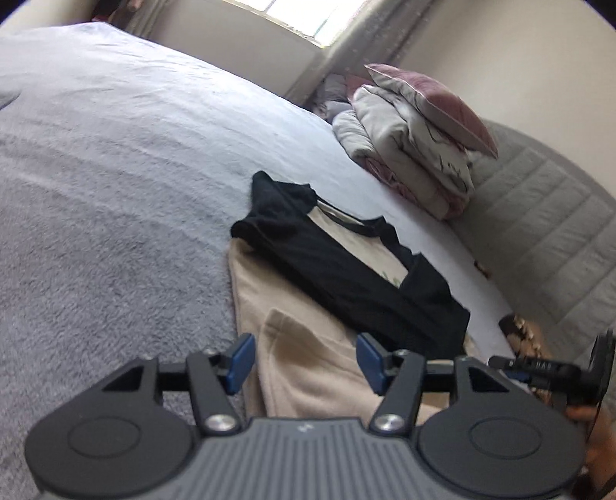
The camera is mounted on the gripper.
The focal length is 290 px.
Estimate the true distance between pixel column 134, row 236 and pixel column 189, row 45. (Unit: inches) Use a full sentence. Taking depth into account, pixel column 134, row 236 and pixel column 189, row 45 are 96.3 in apart.
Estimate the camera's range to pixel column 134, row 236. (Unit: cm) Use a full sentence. Pixel column 134, row 236 sits 17.8 cm from the camera.
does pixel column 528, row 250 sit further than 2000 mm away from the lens no
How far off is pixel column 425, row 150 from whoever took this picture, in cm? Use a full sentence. The distance from the camera to pixel column 425, row 150 is 83.5 cm.
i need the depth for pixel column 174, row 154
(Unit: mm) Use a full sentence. Along the camera's viewing axis, pixel column 174, row 154 is 286 mm out.
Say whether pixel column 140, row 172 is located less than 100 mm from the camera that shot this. no
